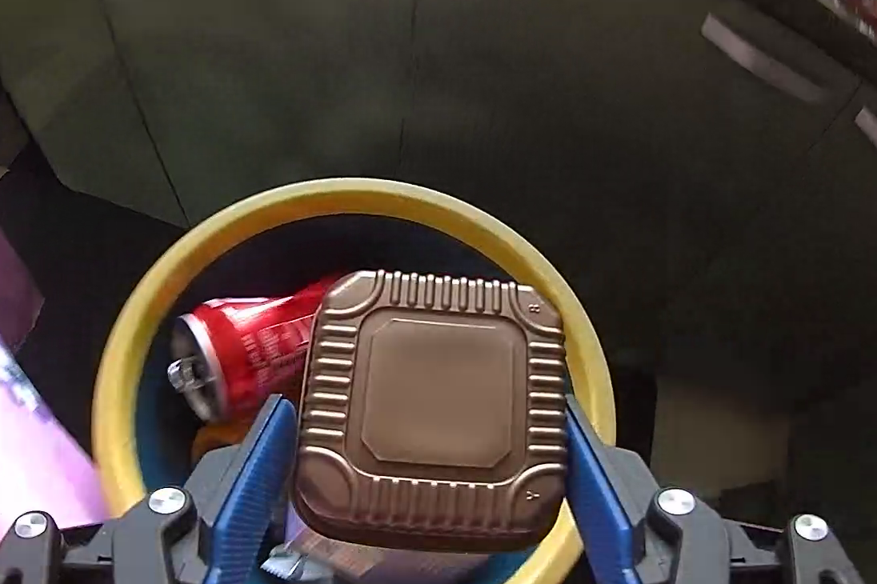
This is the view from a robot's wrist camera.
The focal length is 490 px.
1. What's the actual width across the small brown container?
About 5.5 centimetres
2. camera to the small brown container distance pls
About 9.9 centimetres
